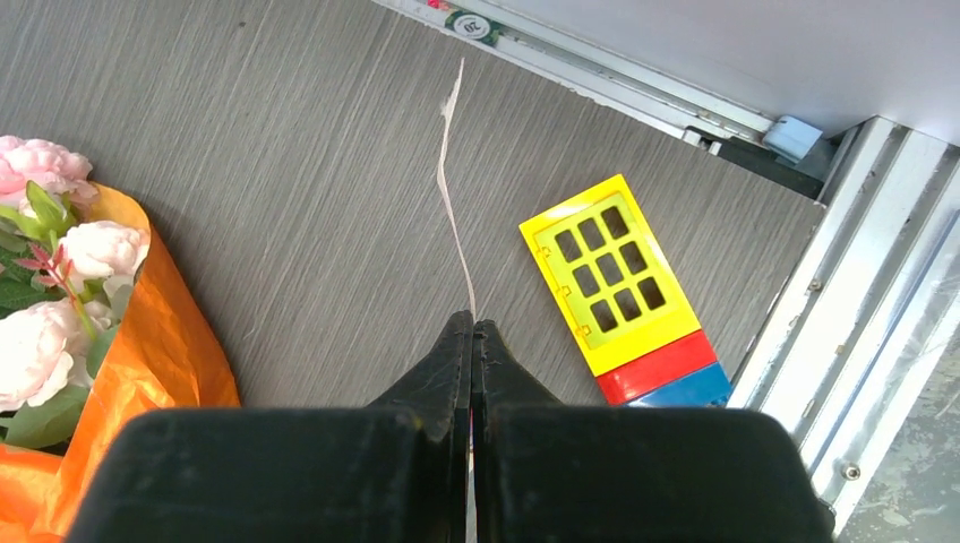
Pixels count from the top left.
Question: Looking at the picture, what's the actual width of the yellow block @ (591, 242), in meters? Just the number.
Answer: 0.064

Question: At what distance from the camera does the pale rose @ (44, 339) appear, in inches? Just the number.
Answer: 10.6

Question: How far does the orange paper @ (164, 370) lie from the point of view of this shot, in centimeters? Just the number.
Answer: 26.1

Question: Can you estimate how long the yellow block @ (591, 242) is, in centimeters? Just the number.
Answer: 9.4

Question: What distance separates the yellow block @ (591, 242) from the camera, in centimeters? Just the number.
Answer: 27.3

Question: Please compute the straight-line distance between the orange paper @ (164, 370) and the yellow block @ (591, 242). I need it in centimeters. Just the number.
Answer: 24.2

